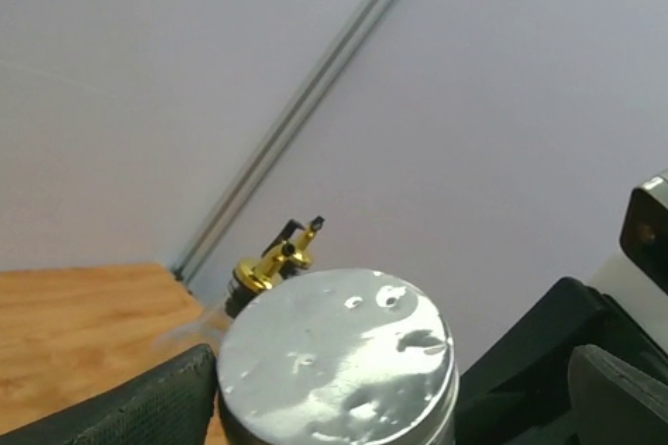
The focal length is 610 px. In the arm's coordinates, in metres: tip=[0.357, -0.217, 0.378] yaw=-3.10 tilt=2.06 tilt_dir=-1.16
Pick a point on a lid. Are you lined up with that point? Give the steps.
Lid: pixel (338, 344)
Spot straight below the gripper: (396, 347)
Gap right in the image ≈ -0.013 m
Gap up in the image ≈ -0.004 m
Image right, in the arm's axes = (cos(yaw), sin(yaw)) = (cos(-3.10), sin(-3.10)) = (-0.999, -0.042)
Image up, in the arm's axes = (-sin(yaw), cos(yaw)) = (0.042, -0.999)
Move = gap right × image right + gap up × image up = -0.013 × (-0.999, -0.042) + (-0.004) × (0.042, -0.999) = (0.013, 0.005) m
New position = tip + move = (0.357, -0.217) + (0.013, 0.005) = (0.370, -0.212) m
Distance to move = √(0.013² + 0.005²) = 0.014 m
Lined up (within 0.02 m)? 0.014 < 0.02, so yes
